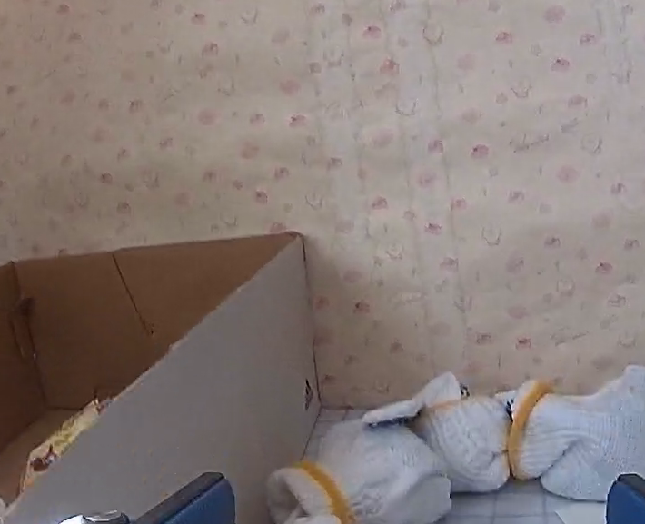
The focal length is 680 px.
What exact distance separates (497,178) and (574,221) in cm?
5.2

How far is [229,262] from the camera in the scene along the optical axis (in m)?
0.430

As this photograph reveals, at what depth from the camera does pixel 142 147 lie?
16.94 inches

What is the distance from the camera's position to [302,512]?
0.273 m

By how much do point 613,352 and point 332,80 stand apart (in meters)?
0.240

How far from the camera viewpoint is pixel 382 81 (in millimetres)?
384

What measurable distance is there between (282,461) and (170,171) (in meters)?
0.201

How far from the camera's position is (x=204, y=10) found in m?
0.401

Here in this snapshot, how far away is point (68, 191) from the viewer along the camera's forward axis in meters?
0.454

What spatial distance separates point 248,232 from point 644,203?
0.801 ft

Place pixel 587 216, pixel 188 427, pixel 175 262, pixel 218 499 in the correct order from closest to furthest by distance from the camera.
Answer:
pixel 218 499, pixel 188 427, pixel 587 216, pixel 175 262

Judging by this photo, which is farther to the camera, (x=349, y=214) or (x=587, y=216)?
(x=349, y=214)

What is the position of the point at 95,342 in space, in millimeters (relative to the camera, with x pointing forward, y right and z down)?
(469, -165, 55)

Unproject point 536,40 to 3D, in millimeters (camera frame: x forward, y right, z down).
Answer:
(356, 117, -128)

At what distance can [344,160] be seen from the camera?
0.402m

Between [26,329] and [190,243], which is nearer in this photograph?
[190,243]

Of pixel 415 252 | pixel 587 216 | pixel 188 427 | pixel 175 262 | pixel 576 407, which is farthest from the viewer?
pixel 175 262

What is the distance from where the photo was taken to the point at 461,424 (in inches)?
12.27

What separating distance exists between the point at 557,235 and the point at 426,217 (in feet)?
0.257

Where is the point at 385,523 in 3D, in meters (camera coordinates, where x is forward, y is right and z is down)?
(0.270, 0.025, 0.110)

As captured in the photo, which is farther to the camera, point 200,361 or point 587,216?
point 587,216

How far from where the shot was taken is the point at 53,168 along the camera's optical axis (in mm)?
452

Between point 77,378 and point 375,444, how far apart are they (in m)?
0.282
